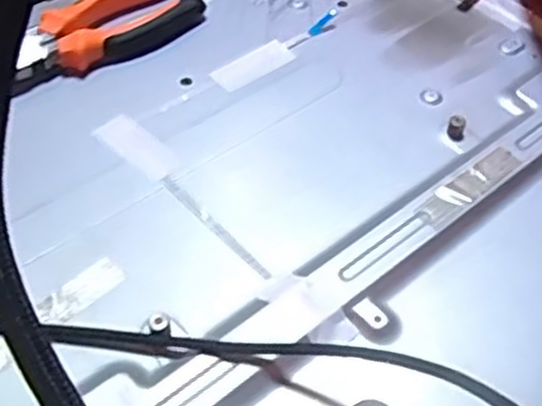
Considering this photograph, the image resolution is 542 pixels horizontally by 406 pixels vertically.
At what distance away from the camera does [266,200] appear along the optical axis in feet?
1.393

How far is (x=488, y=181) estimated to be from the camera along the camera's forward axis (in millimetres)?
426

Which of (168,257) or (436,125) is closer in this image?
(168,257)

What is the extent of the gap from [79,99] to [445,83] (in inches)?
9.14

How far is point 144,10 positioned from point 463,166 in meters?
0.242

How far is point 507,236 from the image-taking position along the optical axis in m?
0.407

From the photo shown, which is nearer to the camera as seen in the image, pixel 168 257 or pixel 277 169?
pixel 168 257

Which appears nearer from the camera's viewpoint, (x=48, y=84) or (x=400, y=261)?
(x=400, y=261)

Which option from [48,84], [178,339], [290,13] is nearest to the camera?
[178,339]

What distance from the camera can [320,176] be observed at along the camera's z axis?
0.440m

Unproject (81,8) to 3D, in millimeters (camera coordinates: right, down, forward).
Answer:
(-120, -124, 492)

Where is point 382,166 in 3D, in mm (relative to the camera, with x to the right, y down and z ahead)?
(66, -22, 444)

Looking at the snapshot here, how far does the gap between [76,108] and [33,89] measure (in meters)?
0.031

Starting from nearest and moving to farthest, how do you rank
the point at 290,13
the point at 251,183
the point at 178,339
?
the point at 178,339
the point at 251,183
the point at 290,13

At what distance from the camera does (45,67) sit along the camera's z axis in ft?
1.549

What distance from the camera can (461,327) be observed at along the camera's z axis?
0.369 m

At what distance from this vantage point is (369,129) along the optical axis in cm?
46.4

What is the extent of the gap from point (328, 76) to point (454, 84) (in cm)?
8.3

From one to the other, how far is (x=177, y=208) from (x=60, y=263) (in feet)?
0.218

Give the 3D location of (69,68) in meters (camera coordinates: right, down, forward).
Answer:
(-0.124, -0.083, 0.479)

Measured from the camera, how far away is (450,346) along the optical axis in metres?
0.360

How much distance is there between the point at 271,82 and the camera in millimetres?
484
